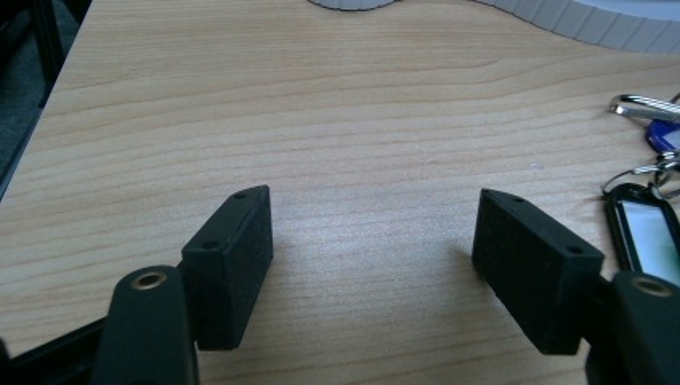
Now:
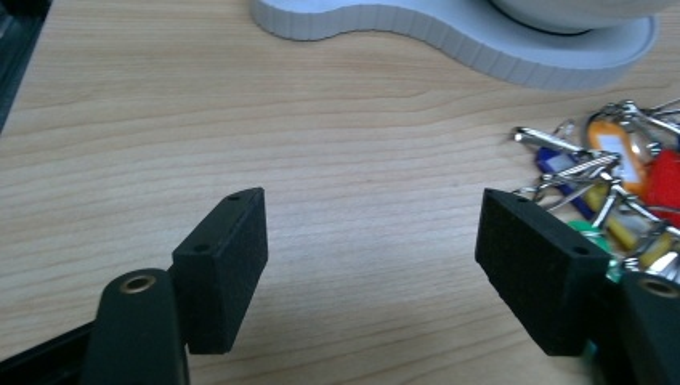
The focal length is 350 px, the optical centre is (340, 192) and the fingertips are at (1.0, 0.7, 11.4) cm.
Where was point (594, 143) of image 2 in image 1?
out of view
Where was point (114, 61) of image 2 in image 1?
[155, 40]
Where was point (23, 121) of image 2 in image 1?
[62, 101]
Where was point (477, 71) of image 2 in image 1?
[560, 35]
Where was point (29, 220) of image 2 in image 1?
[61, 203]
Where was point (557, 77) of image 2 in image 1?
[670, 36]
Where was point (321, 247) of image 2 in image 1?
[377, 239]
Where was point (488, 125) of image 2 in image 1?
[579, 97]
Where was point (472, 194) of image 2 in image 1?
[561, 178]
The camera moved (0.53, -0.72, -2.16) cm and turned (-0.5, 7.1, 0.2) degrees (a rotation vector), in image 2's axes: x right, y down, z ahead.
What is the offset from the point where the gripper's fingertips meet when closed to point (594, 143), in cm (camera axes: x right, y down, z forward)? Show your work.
In image 1: out of view, so can't triangulate
Estimated depth ~ 17.3 cm
Right of the camera ~ 12.7 cm
Down from the camera ~ -2.5 cm
From the fingertips = (right, down, depth) - fingertips = (12.7, -2.5, 17.3) - (1.0, 0.7, 11.4) = (11.7, -3.2, 5.9) cm
If I closed now, would that point be between the fingertips? no
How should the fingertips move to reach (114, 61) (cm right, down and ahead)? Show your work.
In image 1: (155, 40)
Lens distortion: small
With the camera's turn undone = (155, 40) rotated by (0.5, -7.1, -0.2) degrees = (94, 25)
Disparity in y = 25 - 61 = -36 px
Pixels from centre = 25 - 192 = -167 px
Depth = (focal length * move down - pixels from centre * move ahead) / disparity = (350 * (-0.72) - (-167) * (-2.16)) / (-36) = (-252 - 360.72) / (-36) = -612.72 / (-36) = 17.0 cm
Right of the camera ~ -11.1 cm
Down from the camera ~ -6.5 cm
From the fingertips = (right, down, depth) - fingertips = (-11.1, -6.5, 17.0) - (1.0, 0.7, 11.4) = (-12.1, -7.2, 5.6) cm
If I closed now, would that point be between the fingertips? no
